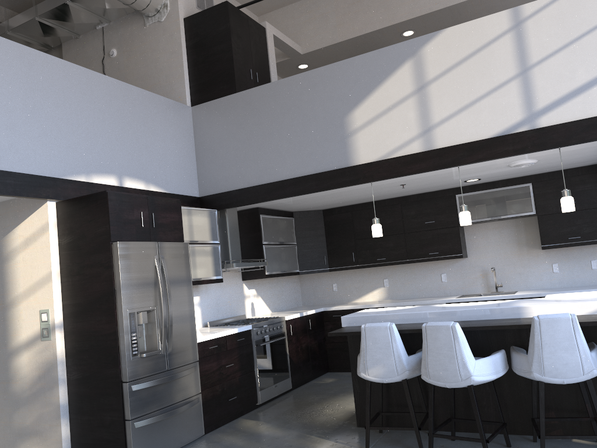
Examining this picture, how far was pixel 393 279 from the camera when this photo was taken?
7369mm

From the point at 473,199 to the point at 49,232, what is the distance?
487 centimetres

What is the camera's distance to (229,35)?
19.8ft

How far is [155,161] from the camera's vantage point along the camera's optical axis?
553 centimetres

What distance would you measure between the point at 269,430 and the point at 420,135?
3061 millimetres

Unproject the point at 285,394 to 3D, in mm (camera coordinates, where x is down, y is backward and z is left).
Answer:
(1896, -6031, 153)

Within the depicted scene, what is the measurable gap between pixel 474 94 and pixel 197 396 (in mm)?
3692

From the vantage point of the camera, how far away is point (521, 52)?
4494 mm

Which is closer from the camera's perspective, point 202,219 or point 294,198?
point 202,219

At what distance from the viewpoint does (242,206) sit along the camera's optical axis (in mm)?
6467

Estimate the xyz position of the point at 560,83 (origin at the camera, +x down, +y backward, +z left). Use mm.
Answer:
(-1244, -4341, -2200)

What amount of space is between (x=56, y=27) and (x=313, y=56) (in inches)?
140

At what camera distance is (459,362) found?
3435mm

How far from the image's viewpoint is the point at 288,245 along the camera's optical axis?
7.15 meters

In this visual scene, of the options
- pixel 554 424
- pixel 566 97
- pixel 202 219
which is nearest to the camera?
pixel 554 424

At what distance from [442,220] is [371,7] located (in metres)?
3.11

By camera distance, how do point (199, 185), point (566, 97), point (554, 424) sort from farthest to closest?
point (199, 185), point (566, 97), point (554, 424)

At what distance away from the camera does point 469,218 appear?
473 centimetres

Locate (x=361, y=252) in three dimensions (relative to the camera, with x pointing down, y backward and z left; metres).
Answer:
(0.29, -7.25, -0.88)

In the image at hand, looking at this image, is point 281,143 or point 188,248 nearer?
point 188,248

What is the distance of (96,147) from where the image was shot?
15.9 ft

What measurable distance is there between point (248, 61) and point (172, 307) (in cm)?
330

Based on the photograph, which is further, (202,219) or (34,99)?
(202,219)
